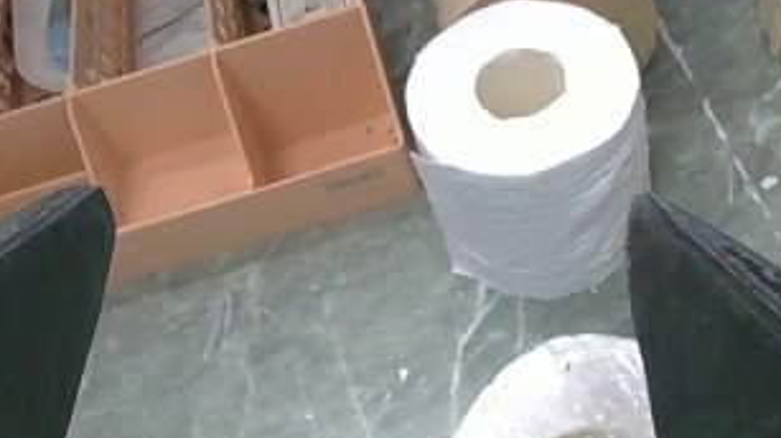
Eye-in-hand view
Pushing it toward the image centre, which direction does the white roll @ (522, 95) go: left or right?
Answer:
left
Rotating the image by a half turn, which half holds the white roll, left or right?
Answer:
left
